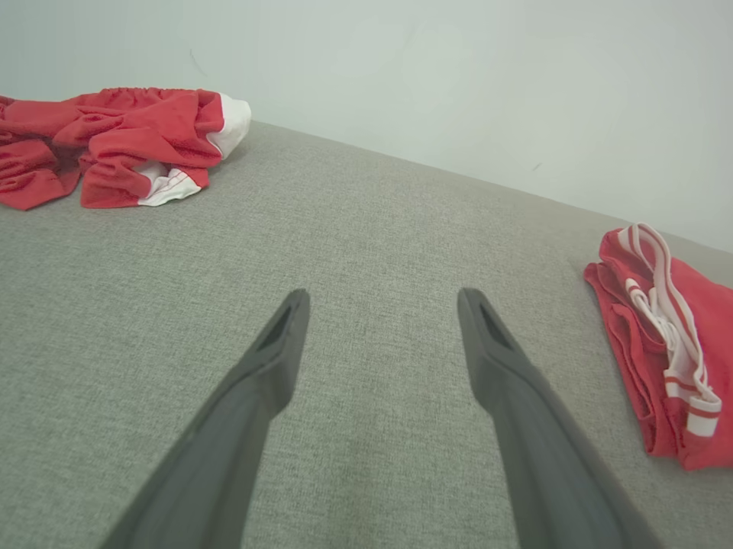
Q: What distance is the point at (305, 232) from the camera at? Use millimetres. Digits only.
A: 271
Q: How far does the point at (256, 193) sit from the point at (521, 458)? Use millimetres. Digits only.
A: 282
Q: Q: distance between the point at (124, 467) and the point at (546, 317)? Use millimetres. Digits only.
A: 252
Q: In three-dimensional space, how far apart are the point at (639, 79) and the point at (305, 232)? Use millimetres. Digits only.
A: 591
